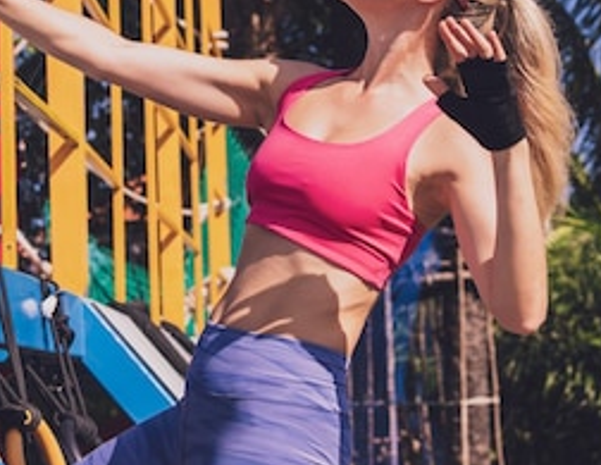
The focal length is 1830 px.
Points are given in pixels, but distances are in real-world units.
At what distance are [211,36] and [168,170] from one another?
2.49 metres

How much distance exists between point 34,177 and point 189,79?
440 inches

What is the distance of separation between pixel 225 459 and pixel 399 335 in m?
10.6

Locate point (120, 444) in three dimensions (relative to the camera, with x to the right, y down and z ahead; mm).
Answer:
(-237, 279, 2418)

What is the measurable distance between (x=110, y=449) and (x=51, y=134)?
181 cm

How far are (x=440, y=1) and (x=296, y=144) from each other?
1.03 ft

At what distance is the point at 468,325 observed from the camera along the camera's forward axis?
1295cm

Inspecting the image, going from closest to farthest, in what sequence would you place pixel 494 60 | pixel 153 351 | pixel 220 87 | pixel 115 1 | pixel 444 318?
pixel 494 60 → pixel 220 87 → pixel 153 351 → pixel 115 1 → pixel 444 318

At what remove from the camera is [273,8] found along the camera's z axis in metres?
13.2

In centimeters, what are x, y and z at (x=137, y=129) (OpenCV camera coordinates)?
(-122, -76, 1361)

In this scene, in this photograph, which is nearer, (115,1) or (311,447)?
(311,447)

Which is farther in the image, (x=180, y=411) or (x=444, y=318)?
(x=444, y=318)

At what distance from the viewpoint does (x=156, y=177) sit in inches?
214

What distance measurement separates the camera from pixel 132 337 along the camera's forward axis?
3.95 m

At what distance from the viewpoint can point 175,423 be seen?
2.37 metres

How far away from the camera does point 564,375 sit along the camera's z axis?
15869 mm

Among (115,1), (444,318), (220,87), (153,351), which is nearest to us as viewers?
(220,87)

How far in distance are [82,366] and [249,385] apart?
1.57 metres

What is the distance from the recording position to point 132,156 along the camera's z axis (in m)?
14.3

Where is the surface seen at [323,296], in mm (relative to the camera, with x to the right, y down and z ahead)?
(28, 80, 2278)

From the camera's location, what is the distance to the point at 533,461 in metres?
16.6

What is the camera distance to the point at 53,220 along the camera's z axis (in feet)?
13.4

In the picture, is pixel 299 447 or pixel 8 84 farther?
pixel 8 84
